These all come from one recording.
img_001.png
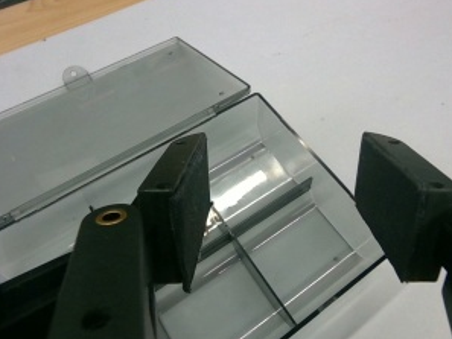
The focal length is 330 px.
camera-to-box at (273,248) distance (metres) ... 0.204
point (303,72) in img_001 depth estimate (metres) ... 0.281
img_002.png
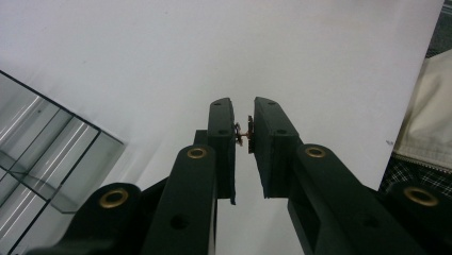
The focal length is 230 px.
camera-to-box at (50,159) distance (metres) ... 0.202
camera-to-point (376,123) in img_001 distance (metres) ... 0.248
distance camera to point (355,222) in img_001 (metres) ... 0.200
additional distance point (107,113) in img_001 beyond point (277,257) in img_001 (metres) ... 0.068
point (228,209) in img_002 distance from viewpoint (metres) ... 0.175
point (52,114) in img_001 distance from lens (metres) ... 0.271
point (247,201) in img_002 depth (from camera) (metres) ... 0.175
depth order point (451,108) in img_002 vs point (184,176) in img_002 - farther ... point (451,108) in img_002
